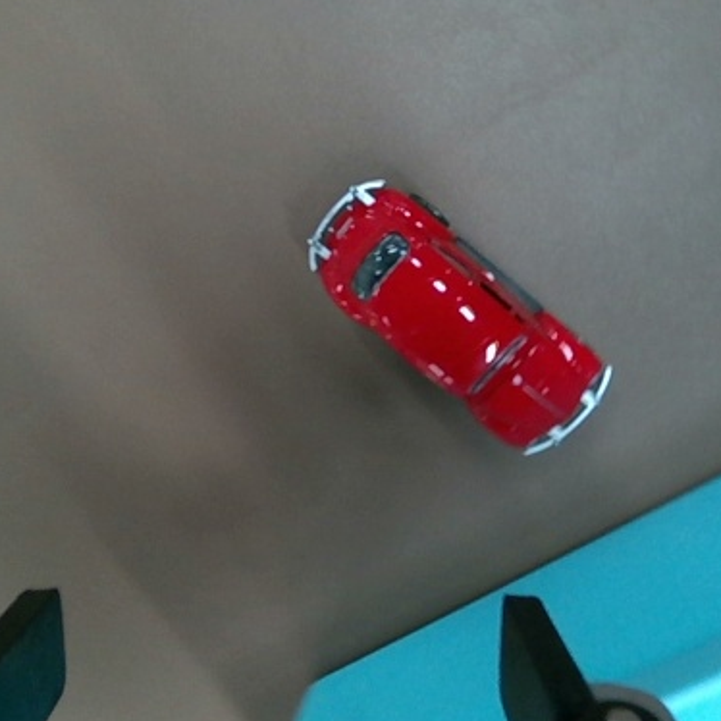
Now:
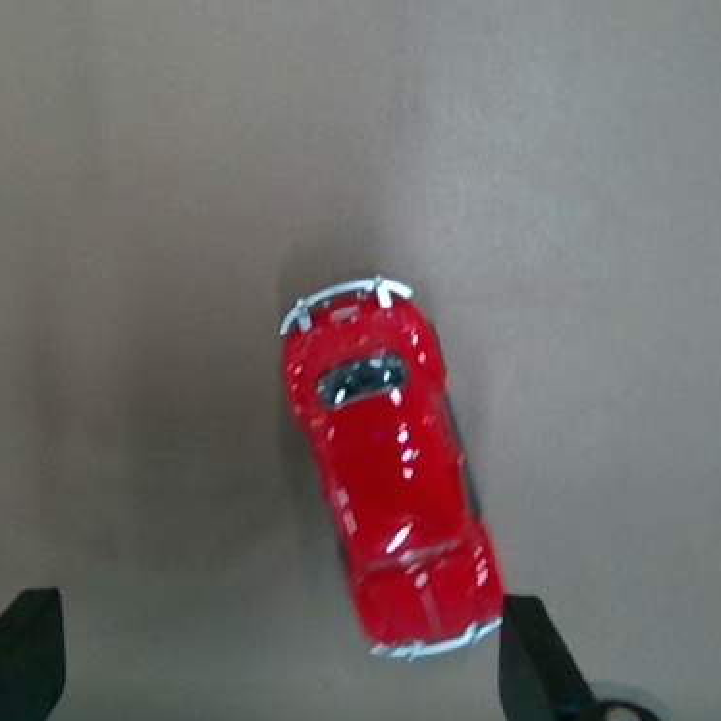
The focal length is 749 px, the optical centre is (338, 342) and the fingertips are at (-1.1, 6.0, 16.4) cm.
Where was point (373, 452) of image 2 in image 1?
[423, 312]
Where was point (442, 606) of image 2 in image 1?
[548, 392]
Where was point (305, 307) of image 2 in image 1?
[317, 242]
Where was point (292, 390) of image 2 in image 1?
[344, 305]
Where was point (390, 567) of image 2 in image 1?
[486, 386]
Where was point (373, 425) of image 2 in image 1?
[410, 293]
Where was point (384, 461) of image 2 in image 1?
[435, 313]
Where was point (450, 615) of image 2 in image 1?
[560, 396]
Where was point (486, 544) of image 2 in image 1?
[559, 327]
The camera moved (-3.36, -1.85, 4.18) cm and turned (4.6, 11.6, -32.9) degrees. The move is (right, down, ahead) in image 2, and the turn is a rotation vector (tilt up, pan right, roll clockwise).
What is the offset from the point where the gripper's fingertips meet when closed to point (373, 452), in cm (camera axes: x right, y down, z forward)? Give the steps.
Same point in image 1: (423, 312)
Lens distortion: small
With the camera's turn undone = (423, 312) rotated by (-4.6, -11.6, 32.9) degrees = (265, 378)
Parallax in x = 265 - 373 = -108 px
Pixels from centre = 265 - 338 = -73 px
Depth = (focal length * move right - pixels from centre * move ahead) / parallax = (749 * (-3.36) - (-73) * 4.18) / (-108) = (-2516.64 - (-305.14)) / (-108) = -2211.5 / (-108) = 20.5 cm
Right of the camera = (x - centre x) * depth / focal length = (373 - 338) * 20.5 / 749 = 1.0 cm
Down from the camera = (y - centre y) * depth / focal length = (452 - 342) * 20.5 / 749 = 3.0 cm
Offset = (right, down, depth) - fingertips = (1.0, 3.0, 20.5) - (-1.1, 6.0, 16.4) = (2.1, -3.0, 4.1) cm
Would closing now pinch that exact spot? no
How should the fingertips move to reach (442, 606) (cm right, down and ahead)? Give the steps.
Same point in image 1: (548, 392)
Lens distortion: small
With the camera's turn undone = (548, 392) rotated by (-4.6, -11.6, 32.9) degrees = (325, 510)
Parallax in x = 325 - 442 = -117 px
Pixels from centre = 325 - 338 = -13 px
Depth = (focal length * move right - pixels from centre * move ahead) / parallax = (749 * (-3.36) - (-13) * 4.18) / (-117) = (-2516.64 - (-54.34)) / (-117) = -2462.3 / (-117) = 21.0 cm
Right of the camera = (x - centre x) * depth / focal length = (442 - 338) * 21.0 / 749 = 2.9 cm
Down from the camera = (y - centre y) * depth / focal length = (606 - 342) * 21.0 / 749 = 7.4 cm
Offset = (right, down, depth) - fingertips = (2.9, 7.4, 21.0) - (-1.1, 6.0, 16.4) = (4.0, 1.4, 4.6) cm
Would closing now pinch that exact spot? no
